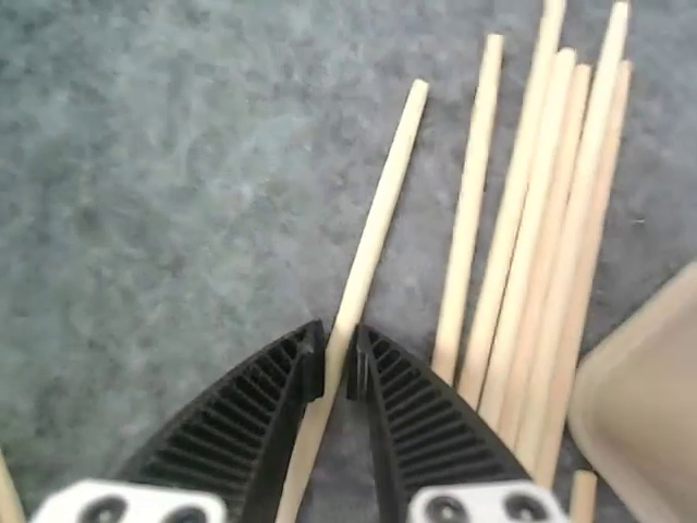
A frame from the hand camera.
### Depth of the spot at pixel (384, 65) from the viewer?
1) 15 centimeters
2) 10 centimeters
1

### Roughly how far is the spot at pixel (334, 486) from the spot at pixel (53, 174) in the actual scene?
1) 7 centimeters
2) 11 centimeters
2

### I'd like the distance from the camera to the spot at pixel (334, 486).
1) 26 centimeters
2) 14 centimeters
2

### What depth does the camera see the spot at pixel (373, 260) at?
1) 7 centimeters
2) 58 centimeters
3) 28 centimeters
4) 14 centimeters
4

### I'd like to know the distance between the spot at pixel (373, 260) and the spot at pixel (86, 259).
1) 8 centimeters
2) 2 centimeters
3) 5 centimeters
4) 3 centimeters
1

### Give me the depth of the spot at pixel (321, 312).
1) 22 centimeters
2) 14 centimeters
2

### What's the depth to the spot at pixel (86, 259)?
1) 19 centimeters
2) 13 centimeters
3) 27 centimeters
2

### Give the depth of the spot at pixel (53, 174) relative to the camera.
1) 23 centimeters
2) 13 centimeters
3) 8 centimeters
2

